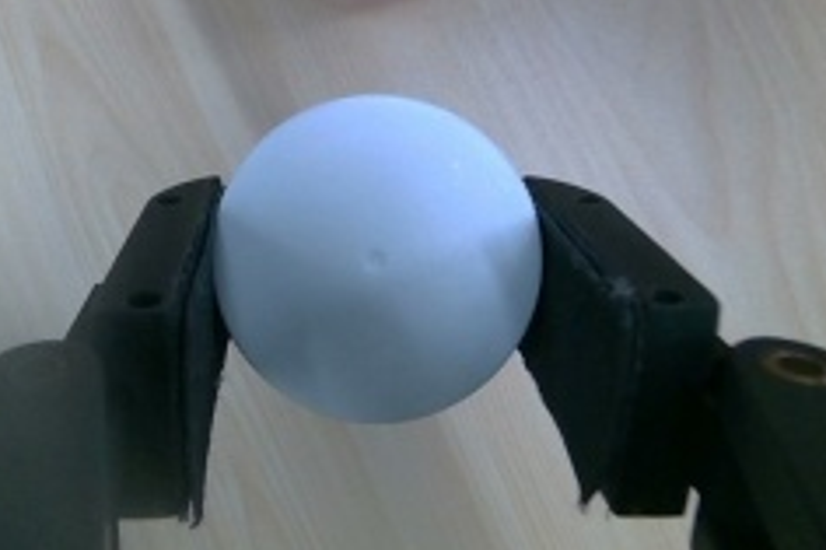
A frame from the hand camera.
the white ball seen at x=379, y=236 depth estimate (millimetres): 88
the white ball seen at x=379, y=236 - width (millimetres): 39
